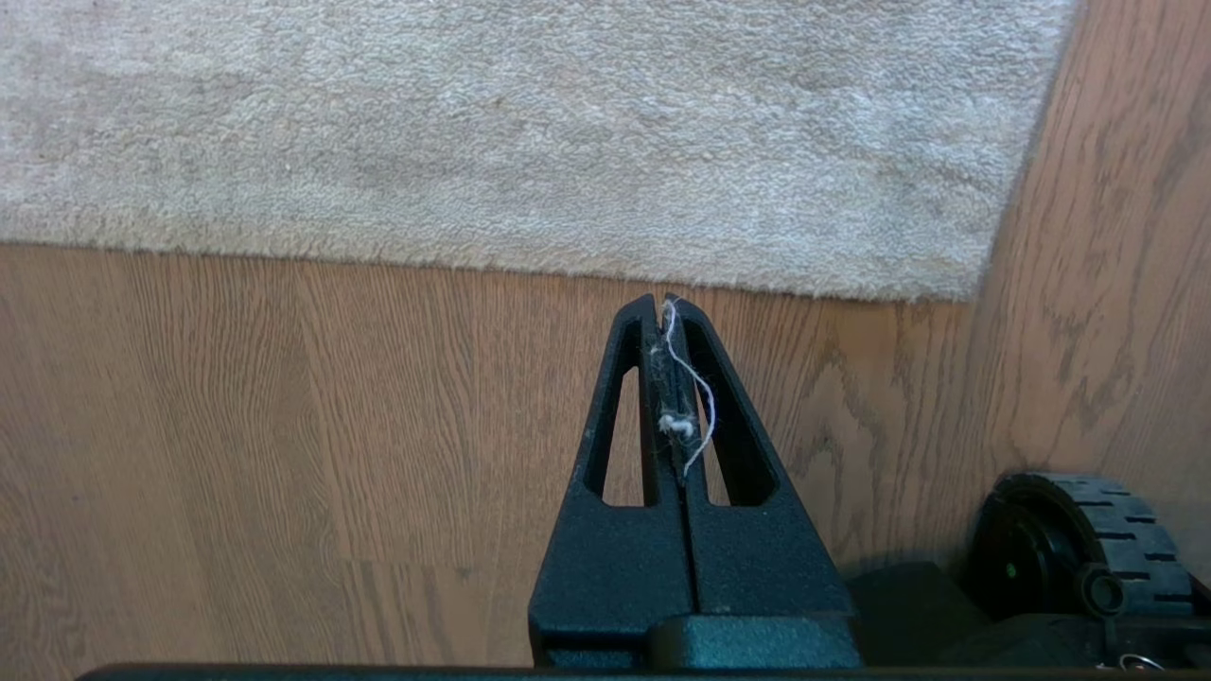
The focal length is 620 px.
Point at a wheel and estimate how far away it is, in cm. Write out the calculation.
Location: (1074, 551)
Opposite edges: (972, 546), (1171, 541)
Apparent span = √((1171 − 972)² + (546 − 541)²) = 199 px
True span ≈ 13.8 cm
Depth = focal length × true span / apparent span = 620 × 13.8 / 199 = 43.0 cm
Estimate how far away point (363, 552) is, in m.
0.55
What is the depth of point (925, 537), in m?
0.53
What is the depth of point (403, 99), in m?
0.38
